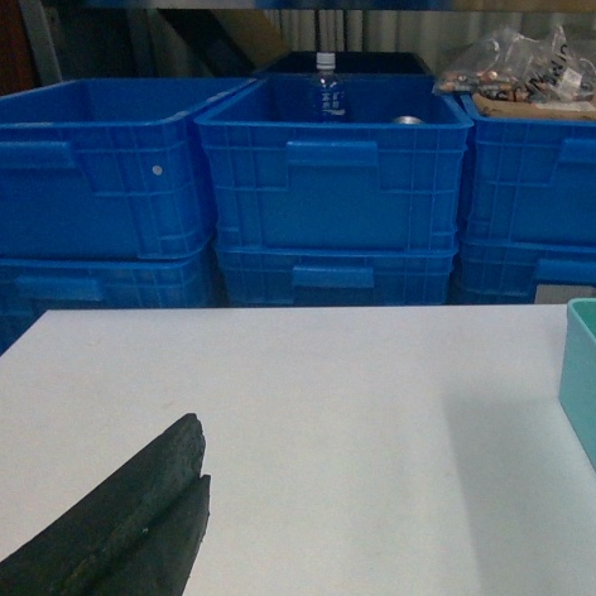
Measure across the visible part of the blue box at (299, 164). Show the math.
True span ≈ 29.2 cm
Endpoints: (210, 164), (461, 164)
Apparent span = 461 - 210 = 251 px
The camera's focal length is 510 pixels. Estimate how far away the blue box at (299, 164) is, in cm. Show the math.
Depth = focal length × true span / apparent span = 510 × 29.2 / 251 = 59.3 cm
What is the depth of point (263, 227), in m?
0.635
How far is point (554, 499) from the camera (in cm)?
38.5
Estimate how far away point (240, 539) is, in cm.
35.6
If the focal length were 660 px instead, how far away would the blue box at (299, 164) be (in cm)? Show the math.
Depth = focal length × true span / apparent span = 660 × 29.2 / 251 = 76.8 cm
